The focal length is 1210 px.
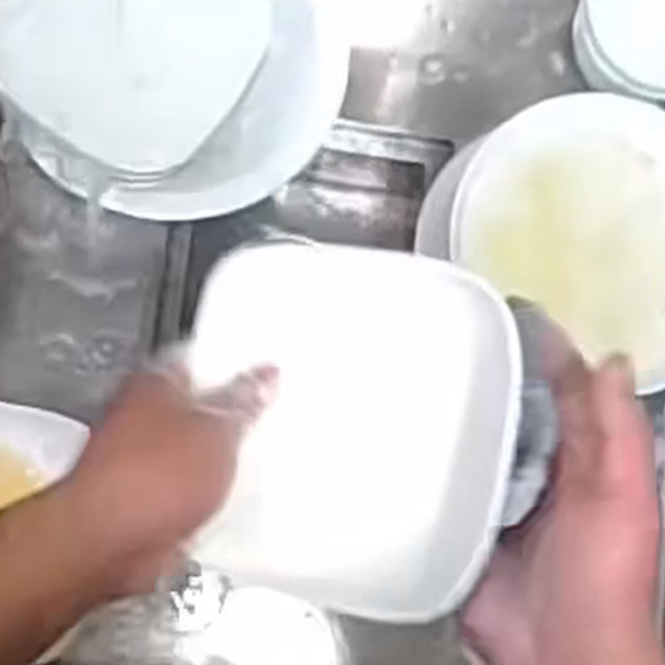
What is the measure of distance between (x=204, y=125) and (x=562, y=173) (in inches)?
8.81

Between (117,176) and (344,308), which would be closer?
(344,308)

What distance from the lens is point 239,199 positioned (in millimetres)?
805

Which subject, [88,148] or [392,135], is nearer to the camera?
[88,148]

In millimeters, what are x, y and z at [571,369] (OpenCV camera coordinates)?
(102, 17, 533)

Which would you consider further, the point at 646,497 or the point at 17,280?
the point at 17,280

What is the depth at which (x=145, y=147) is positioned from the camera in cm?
73.5

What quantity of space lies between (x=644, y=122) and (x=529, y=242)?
102mm

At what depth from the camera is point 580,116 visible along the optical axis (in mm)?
790

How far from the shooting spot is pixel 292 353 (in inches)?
21.83

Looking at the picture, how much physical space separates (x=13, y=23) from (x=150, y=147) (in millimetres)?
109

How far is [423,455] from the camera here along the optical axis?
0.536m

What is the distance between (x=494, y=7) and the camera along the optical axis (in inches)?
35.89

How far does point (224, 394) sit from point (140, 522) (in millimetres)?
91

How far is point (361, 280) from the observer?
53.9cm

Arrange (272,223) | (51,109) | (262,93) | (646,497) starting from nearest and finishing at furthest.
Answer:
1. (646,497)
2. (51,109)
3. (262,93)
4. (272,223)

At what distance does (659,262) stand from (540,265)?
0.072 meters

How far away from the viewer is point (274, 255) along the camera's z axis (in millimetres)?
545

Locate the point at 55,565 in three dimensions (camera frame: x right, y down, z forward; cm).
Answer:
(-10.5, 8.8, 44.8)

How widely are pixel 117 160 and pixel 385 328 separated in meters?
0.272

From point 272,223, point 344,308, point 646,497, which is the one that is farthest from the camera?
point 272,223

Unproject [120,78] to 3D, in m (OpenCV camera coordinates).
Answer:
(-0.123, -0.146, 0.715)

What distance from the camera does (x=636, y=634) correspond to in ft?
1.519
